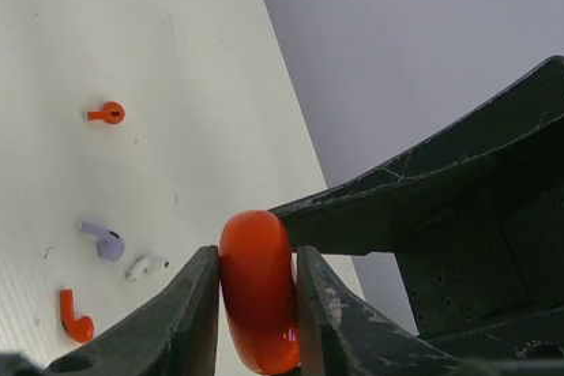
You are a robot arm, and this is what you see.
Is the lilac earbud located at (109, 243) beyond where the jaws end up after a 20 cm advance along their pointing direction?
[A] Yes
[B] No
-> [B]
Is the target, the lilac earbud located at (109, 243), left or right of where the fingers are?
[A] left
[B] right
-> [A]
